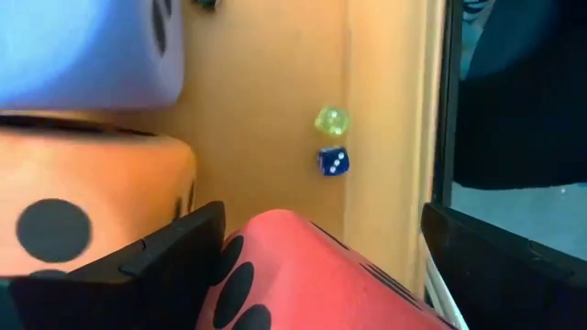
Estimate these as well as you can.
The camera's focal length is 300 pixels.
whats the distance gripper tips -> the magenta die at (312, 274)
A rough figure will do. Tell me briefly. -> Looks like 2 inches.
Is the orange die at (87, 198) right of the gripper or left of it? Tell me briefly. -> Left, that's it.
Is the purple die at (87, 50) positioned less than 2 inches from the arm's fingertips? True or false? -> False.
